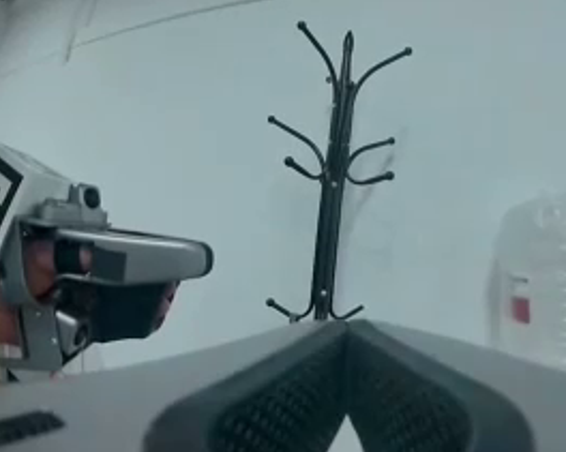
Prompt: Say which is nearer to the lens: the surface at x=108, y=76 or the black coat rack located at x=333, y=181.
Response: the black coat rack located at x=333, y=181

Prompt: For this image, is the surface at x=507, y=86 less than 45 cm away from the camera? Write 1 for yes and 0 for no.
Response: 0

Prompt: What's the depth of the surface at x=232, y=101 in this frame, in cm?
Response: 117 cm

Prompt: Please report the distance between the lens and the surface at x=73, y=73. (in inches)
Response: 67 in

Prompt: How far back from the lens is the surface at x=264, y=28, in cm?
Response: 113 cm

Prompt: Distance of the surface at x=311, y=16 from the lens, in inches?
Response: 41 in

